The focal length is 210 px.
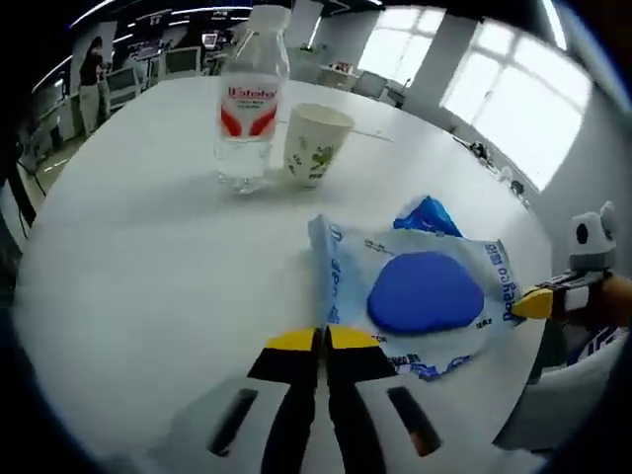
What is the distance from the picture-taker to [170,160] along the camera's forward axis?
8.26 inches

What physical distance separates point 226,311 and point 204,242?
0.065 meters

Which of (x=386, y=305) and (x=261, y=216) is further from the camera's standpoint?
(x=261, y=216)

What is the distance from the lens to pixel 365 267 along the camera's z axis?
0.560 feet

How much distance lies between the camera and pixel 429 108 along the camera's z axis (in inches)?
88.59

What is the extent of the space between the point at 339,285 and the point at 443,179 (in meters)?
0.430

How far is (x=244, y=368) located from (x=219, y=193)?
170mm

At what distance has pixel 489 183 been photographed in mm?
675

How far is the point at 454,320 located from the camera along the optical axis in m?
0.143

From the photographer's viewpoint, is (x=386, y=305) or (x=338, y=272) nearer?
(x=386, y=305)

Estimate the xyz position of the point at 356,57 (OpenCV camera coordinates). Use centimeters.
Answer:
(75.9, -387.5, 328.3)

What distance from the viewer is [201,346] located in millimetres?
107

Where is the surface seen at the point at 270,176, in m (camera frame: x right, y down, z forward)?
(-0.063, -0.070, 0.239)

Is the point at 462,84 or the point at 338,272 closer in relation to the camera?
the point at 338,272

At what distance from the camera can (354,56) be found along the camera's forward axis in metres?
3.352

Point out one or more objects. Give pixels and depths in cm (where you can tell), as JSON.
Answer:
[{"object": "clear water bottle", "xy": [248, 109]}, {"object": "round white table", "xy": [128, 268]}, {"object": "blue oval lid", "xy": [420, 296], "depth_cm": 14.5}]

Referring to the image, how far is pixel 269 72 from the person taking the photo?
12.3cm

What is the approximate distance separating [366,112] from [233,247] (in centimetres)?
69.2
